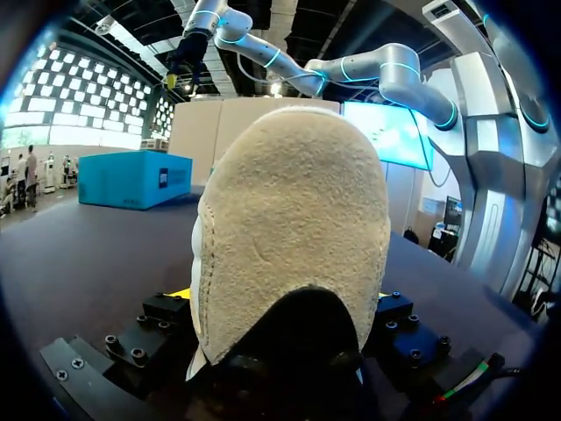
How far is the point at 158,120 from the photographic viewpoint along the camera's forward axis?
4.655m

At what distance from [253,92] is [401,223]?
18.180 ft

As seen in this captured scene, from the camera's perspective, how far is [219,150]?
2.276 meters

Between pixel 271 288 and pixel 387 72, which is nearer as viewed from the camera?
pixel 271 288

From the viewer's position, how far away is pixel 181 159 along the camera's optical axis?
553 mm

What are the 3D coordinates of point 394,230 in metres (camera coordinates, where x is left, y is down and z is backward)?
(-1.685, 0.224, -2.339)

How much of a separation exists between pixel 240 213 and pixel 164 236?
9.73 inches

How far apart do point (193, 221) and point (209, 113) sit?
2.451 m

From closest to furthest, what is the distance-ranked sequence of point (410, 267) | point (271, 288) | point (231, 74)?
1. point (271, 288)
2. point (410, 267)
3. point (231, 74)

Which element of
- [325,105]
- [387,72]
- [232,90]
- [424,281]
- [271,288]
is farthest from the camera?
[232,90]

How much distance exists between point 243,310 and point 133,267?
6.79 inches

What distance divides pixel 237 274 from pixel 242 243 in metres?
0.011

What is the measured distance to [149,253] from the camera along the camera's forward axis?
0.603 ft

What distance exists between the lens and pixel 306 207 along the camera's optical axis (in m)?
0.060

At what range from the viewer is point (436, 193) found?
2049mm

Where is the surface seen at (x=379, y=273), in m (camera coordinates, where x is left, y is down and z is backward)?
(-0.039, 0.023, -0.062)

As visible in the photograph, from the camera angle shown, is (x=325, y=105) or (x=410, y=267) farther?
(x=325, y=105)

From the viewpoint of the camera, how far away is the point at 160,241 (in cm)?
22.5

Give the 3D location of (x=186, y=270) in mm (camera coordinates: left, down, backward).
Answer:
(97, 58, -171)

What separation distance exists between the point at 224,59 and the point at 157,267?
5515 mm

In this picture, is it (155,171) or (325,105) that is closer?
(155,171)

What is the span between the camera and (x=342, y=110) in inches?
74.94

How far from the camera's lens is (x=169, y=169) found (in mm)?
472
